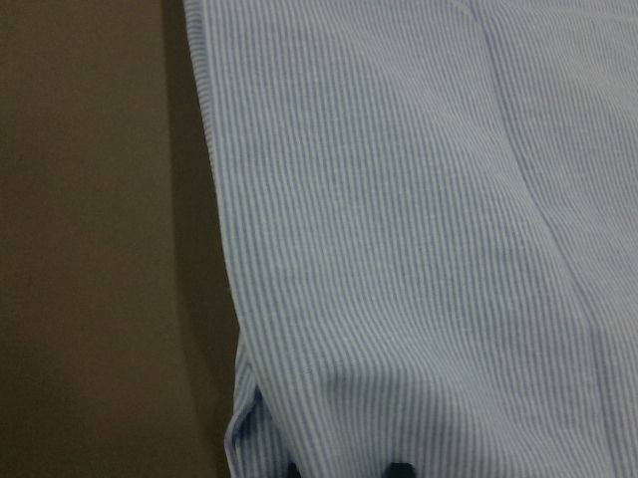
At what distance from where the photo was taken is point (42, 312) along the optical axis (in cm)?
15.4

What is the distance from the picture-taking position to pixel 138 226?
16.8 cm

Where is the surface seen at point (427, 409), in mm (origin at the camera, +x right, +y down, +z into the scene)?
(35, 55, 150)

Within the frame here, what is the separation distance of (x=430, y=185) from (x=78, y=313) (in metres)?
0.133

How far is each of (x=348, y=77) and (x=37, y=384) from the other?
0.154m

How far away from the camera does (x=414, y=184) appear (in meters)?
0.175

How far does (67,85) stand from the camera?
0.576ft

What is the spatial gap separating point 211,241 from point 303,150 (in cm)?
4.8

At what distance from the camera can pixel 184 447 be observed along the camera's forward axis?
15.3 centimetres

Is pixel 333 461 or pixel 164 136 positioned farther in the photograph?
pixel 164 136

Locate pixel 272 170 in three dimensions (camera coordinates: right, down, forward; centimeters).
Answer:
(-1.7, -2.6, 16.7)

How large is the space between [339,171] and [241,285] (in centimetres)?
5.6

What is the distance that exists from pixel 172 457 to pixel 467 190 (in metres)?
0.140

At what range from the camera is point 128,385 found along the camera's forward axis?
0.154 metres

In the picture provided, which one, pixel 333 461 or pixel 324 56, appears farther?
pixel 324 56

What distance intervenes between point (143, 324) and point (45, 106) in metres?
0.089

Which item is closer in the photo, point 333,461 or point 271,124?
point 333,461

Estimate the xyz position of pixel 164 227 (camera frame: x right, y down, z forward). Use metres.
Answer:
(-0.057, -0.005, 0.170)

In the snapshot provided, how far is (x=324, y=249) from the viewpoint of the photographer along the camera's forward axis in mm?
164

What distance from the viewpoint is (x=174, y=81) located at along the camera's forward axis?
0.185 metres

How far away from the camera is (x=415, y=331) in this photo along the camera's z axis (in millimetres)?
166
